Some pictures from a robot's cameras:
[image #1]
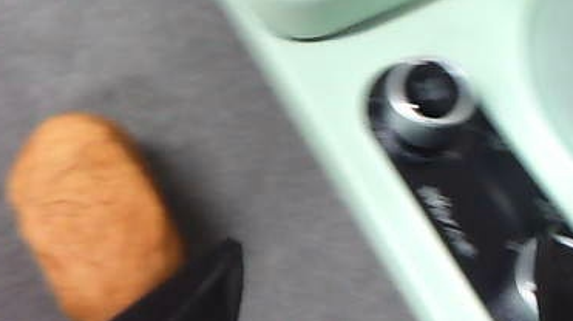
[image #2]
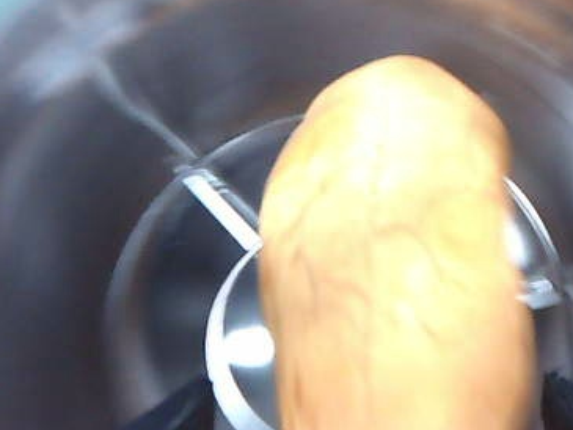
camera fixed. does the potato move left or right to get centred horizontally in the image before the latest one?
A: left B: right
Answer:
B
